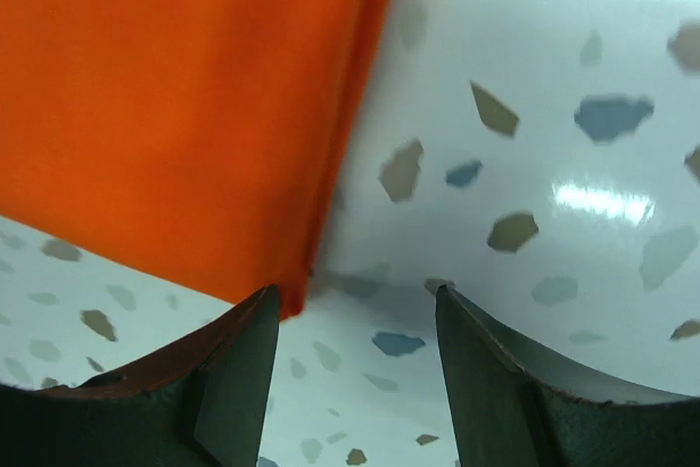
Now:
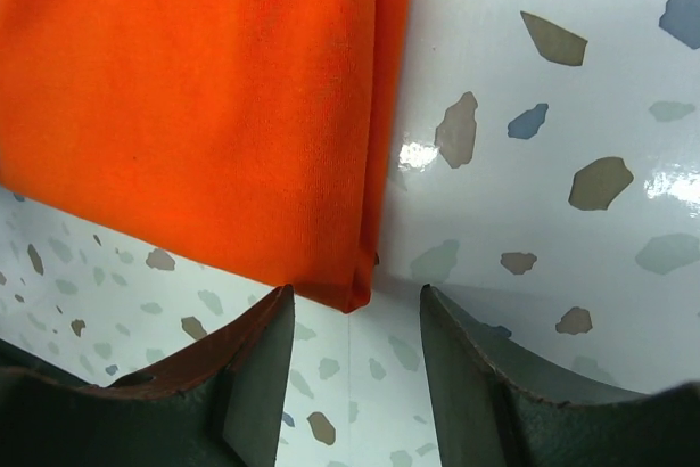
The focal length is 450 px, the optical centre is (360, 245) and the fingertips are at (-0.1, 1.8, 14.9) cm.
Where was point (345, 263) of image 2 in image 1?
[289, 272]
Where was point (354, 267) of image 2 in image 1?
[294, 277]
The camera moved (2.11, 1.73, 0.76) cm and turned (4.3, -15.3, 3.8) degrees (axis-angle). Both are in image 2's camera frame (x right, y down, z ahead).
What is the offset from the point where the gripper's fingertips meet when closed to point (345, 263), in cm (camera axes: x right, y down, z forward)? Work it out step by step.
Same point in image 1: (289, 272)
Lens distortion: small
Without the rotation = (289, 272) rotated by (-4.3, 15.3, -3.8) degrees = (413, 307)
Parallax in x = 413 − 345 = 68 px
Pixels from centre = 413 − 360 = 53 px
Depth = (focal length × move right − pixels from centre × move ahead) ÷ parallax = (450 × 2.11 − 53 × 0.76) ÷ 68 = (949.5 − 40.28) ÷ 68 = 909.22 ÷ 68 = 13.4 cm
Right of the camera = (x − centre x) × depth ÷ focal length = (345 − 360) × 13.4 ÷ 450 = -0.4 cm
Down from the camera = (y − centre y) × depth ÷ focal length = (263 − 245) × 13.4 ÷ 450 = 0.5 cm
Offset = (right, down, depth) − fingertips = (-0.4, 0.5, 13.4) − (-0.1, 1.8, 14.9) = (-0.3, -1.3, -1.5) cm
Between the fingers? no
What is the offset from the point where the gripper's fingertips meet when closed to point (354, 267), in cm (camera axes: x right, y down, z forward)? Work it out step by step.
Same point in image 1: (294, 277)
Lens distortion: small
Without the rotation = (294, 277) rotated by (-4.3, 15.3, -3.8) degrees = (418, 312)
Parallax in x = 418 − 354 = 64 px
Pixels from centre = 418 − 360 = 58 px
Depth = (focal length × move right − pixels from centre × move ahead) ÷ parallax = (450 × 2.11 − 58 × 0.76) ÷ 64 = (949.5 − 44.08) ÷ 64 = 905.42 ÷ 64 = 14.1 cm
Right of the camera = (x − centre x) × depth ÷ focal length = (354 − 360) × 14.1 ÷ 450 = -0.2 cm
Down from the camera = (y − centre y) × depth ÷ focal length = (267 − 245) × 14.1 ÷ 450 = 0.7 cm
Offset = (right, down, depth) − fingertips = (-0.2, 0.7, 14.1) − (-0.1, 1.8, 14.9) = (-0.1, -1.1, -0.8) cm
Between the fingers? maybe
